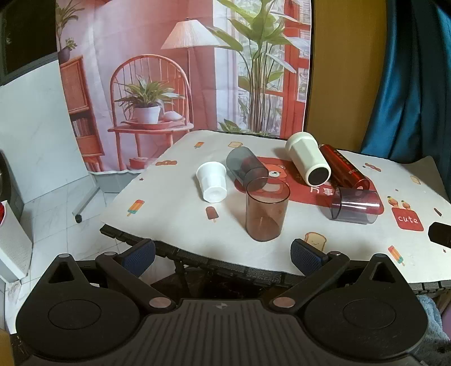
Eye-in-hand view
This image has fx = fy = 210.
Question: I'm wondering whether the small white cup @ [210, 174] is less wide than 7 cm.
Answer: Yes

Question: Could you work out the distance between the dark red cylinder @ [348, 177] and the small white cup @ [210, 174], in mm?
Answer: ~314 mm

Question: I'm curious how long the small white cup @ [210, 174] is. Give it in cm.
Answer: Around 8.7 cm long.

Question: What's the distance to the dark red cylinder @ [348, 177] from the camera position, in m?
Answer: It's about 0.425 m away.

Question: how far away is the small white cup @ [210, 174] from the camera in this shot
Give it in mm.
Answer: Somewhere near 424 mm.

